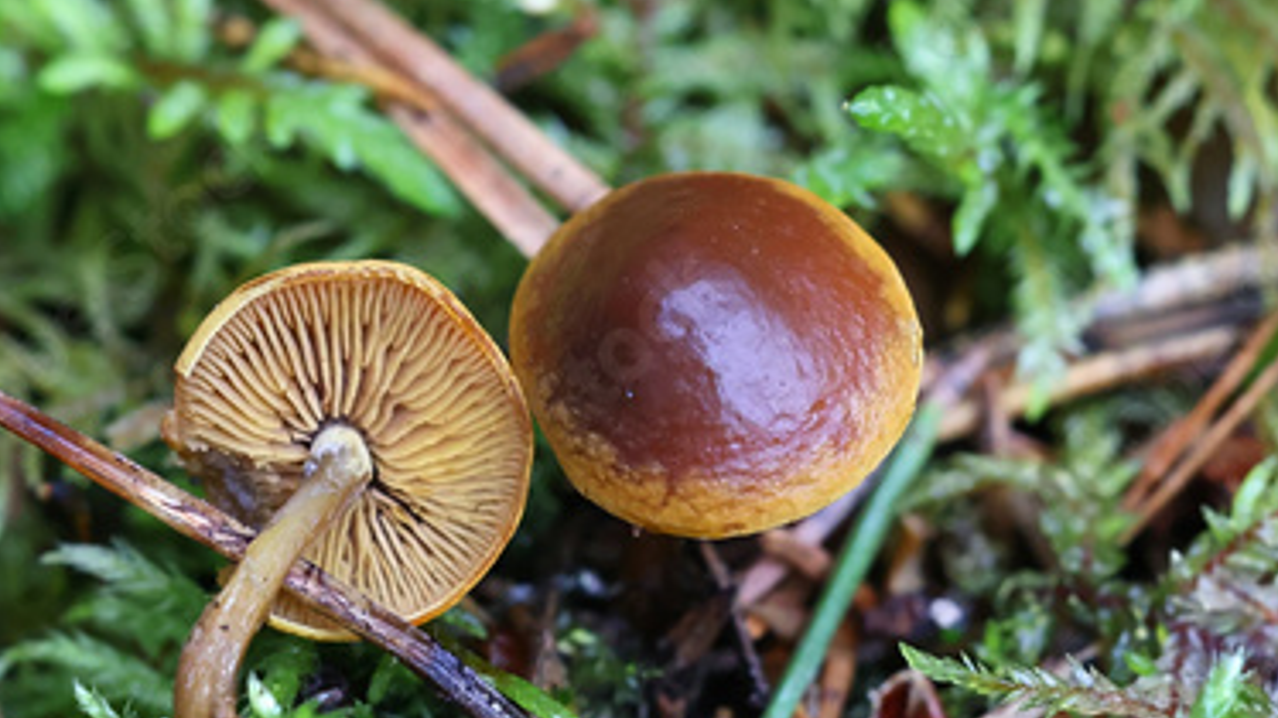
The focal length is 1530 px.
### Edge to edge, how wide is the brown mushroom cap @ (715, 353)? In m, please.
About 0.021 m

### how far between the thin stick @ (391, 641) and the brown mushroom cap @ (715, 353)
In m, please.
About 0.022 m

